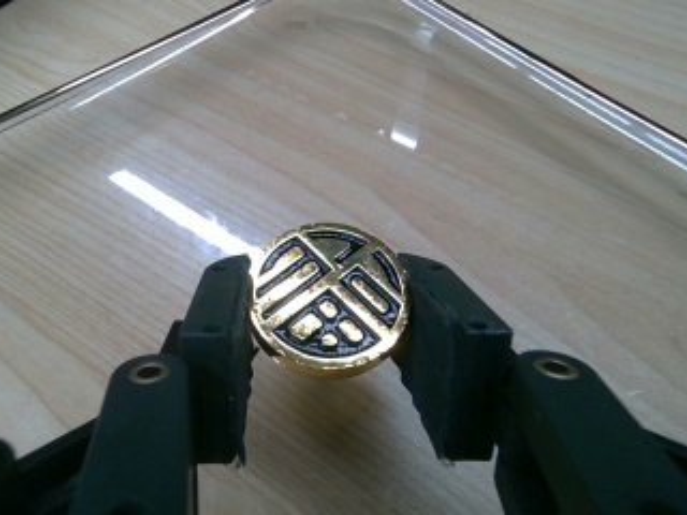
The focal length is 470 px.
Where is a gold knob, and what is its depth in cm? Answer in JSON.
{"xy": [329, 275], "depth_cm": 9.2}
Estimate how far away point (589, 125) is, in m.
0.173
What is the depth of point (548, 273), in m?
0.141
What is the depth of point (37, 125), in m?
0.175
